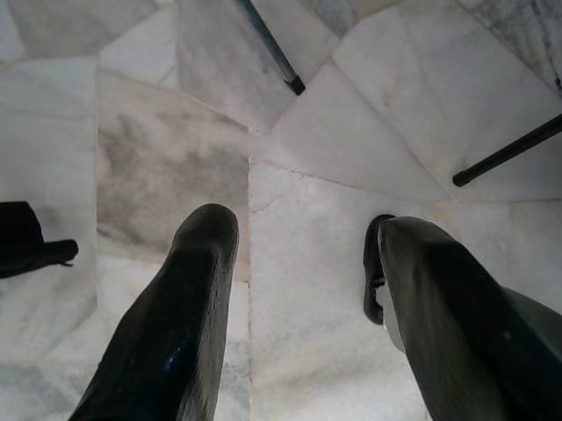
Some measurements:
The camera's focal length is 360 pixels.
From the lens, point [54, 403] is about 69cm away.
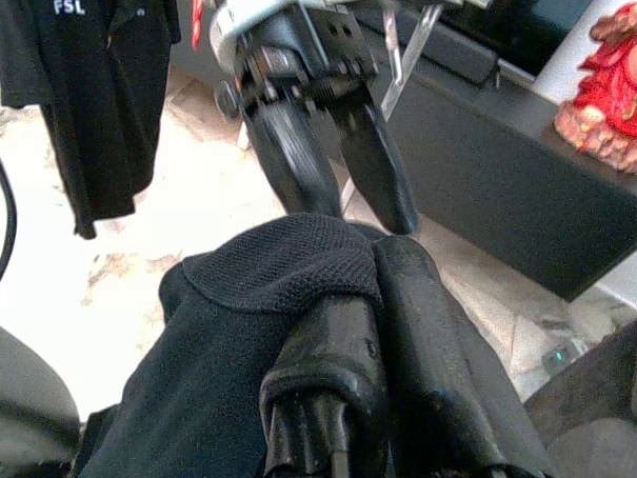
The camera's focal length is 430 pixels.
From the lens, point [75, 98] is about 66cm away.
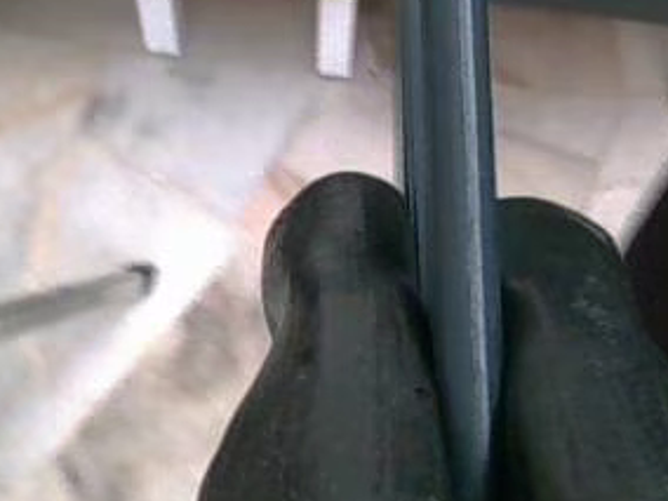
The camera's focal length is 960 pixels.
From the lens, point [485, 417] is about 7cm away.
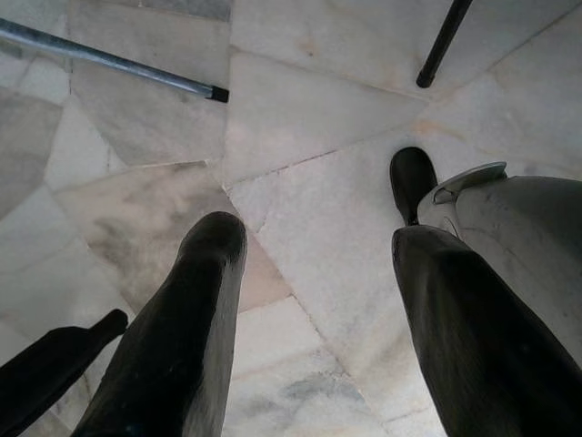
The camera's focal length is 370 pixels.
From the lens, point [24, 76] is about 70cm away.
